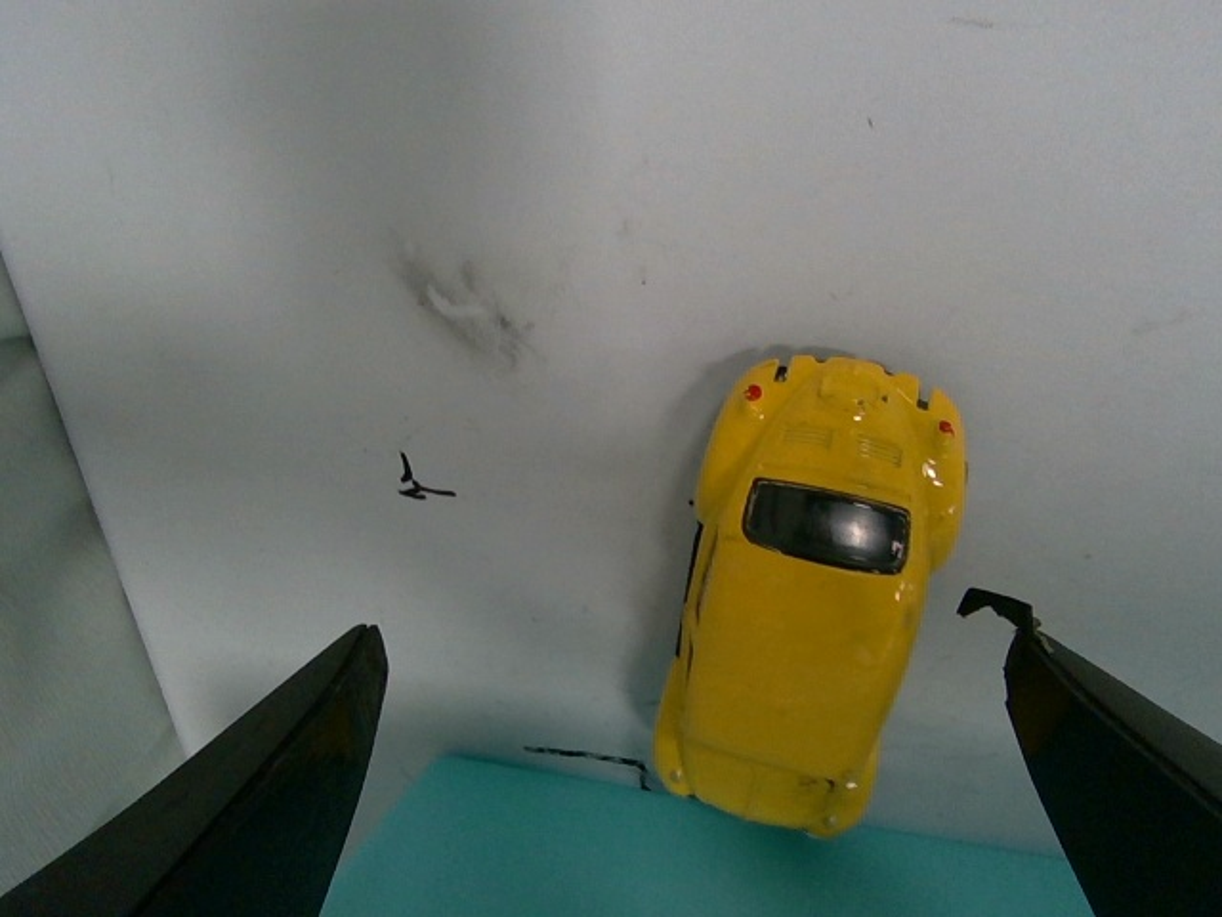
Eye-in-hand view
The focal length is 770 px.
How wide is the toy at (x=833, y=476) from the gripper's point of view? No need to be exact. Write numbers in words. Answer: four centimetres
